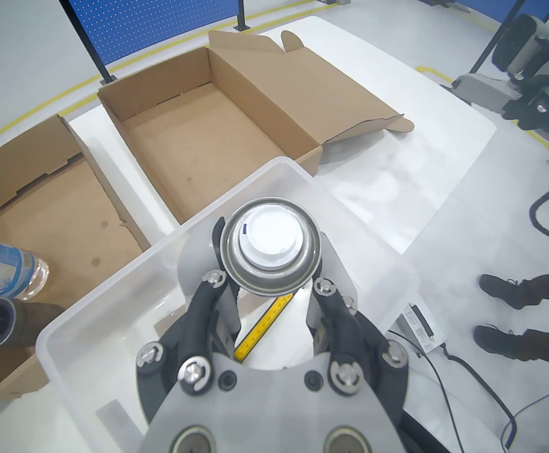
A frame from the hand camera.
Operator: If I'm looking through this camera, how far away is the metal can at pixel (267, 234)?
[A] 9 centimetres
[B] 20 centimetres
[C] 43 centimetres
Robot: [A]
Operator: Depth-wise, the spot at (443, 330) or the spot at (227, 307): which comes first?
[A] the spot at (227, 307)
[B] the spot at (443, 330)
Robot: [A]
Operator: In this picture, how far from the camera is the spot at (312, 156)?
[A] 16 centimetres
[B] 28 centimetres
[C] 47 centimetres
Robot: [B]
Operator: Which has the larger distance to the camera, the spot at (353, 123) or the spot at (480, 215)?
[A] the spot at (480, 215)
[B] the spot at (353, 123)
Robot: [A]
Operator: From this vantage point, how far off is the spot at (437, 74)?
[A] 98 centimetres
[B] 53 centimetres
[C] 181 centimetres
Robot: [C]
